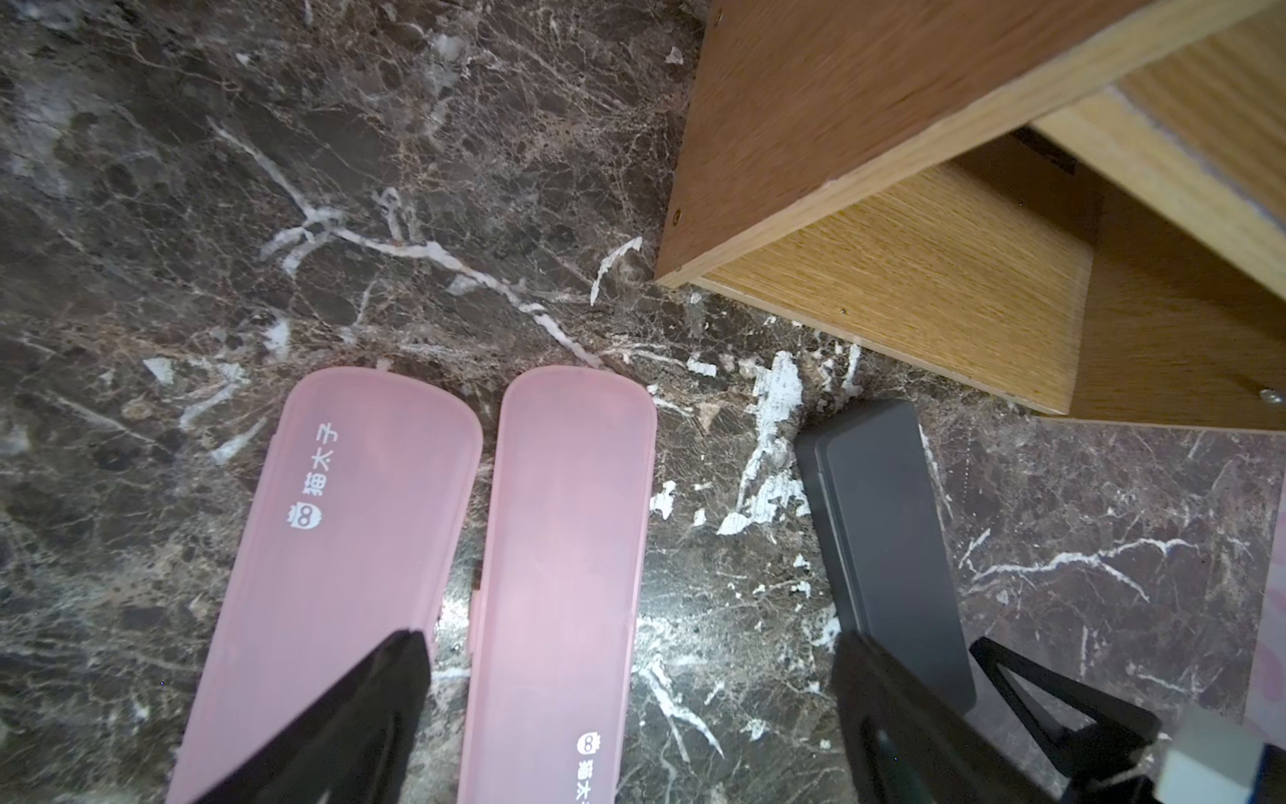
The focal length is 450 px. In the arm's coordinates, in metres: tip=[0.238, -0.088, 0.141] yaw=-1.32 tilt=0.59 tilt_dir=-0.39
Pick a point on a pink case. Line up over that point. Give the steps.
Pink case: at (345, 554)
Going straight down, the gripper lands at: (535, 520)
Gap right in the picture ≈ -0.073 m
Gap up in the picture ≈ -0.005 m
Picture right, in the arm's axes = (cos(yaw), sin(yaw)) = (cos(-1.32), sin(-1.32)) = (0.248, -0.969)
Picture up, in the arm's axes = (-sin(yaw), cos(yaw)) = (0.969, 0.248)
Move = gap right * picture right + gap up * picture up = -0.073 * (0.248, -0.969) + (-0.005) * (0.969, 0.248) = (-0.023, 0.069) m
Target = tip + move = (0.238, -0.088) + (-0.023, 0.069) = (0.215, -0.019) m
Distance to move = sqrt((-0.023)^2 + 0.069^2) = 0.073 m
Lined up before moving (within 0.02 m)? 0.073 >= 0.02, so no
